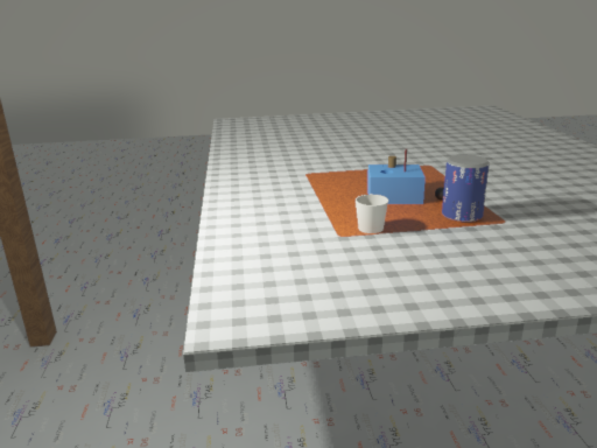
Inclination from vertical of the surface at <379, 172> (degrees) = 87
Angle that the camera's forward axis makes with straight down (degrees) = 67
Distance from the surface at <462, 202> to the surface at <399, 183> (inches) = 5.5
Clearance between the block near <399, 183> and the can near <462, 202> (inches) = 2.0
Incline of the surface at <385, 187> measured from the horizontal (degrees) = 90
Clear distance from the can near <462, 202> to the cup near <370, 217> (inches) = 4.7
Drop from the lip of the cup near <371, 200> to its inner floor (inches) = 1.8
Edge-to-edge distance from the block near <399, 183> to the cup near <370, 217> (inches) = 3.7
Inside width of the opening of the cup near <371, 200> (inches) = 2.1
